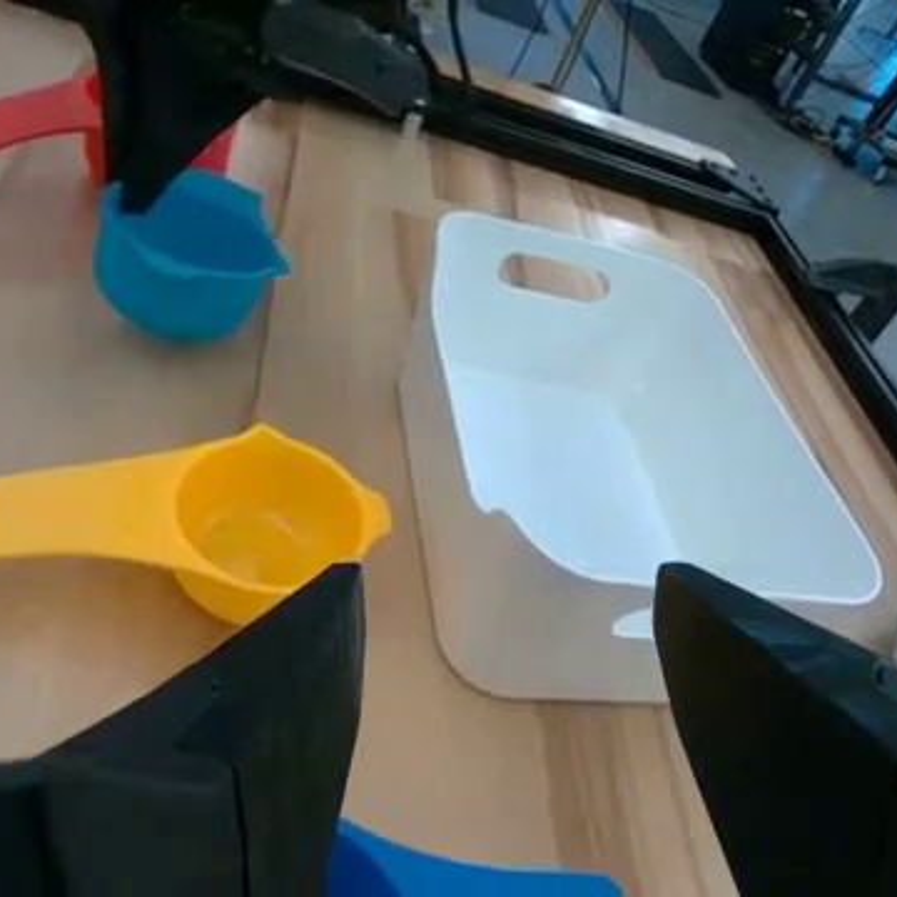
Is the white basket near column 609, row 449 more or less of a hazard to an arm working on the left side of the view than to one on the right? Less
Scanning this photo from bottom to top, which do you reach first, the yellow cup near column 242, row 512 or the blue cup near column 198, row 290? The yellow cup
